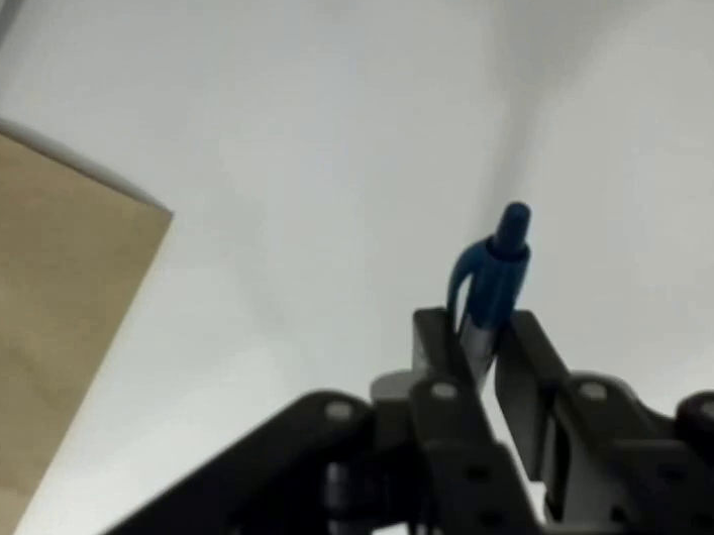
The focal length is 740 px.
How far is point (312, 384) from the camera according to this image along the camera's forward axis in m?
0.258

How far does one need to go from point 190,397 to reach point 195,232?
0.058 m

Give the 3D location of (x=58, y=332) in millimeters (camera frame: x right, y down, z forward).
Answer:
(-100, 22, 244)

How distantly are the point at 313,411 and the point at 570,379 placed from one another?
1.84 inches

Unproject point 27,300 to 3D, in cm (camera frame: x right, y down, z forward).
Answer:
(-10.8, 1.1, 24.0)

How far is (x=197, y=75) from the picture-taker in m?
0.228

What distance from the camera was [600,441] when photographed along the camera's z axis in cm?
10.8

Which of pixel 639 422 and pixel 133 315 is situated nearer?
pixel 639 422

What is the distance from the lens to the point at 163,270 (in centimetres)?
24.2

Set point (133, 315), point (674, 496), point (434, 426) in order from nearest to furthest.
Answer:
point (674, 496)
point (434, 426)
point (133, 315)

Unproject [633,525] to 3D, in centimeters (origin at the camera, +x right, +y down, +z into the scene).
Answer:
(3.5, 3.2, 9.3)

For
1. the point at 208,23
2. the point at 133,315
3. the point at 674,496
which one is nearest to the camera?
the point at 674,496

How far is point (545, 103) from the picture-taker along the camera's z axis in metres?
0.241

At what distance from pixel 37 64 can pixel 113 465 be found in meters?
0.137

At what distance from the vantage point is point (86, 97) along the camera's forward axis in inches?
8.90

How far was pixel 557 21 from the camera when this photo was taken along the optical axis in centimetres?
23.5

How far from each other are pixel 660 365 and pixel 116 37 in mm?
215

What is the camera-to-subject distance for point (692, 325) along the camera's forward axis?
26.7 centimetres

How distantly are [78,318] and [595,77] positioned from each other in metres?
0.186

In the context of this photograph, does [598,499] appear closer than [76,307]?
Yes

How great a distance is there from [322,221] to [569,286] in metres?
0.088

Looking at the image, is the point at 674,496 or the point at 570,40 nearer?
the point at 674,496

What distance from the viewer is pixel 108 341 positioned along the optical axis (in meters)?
0.246
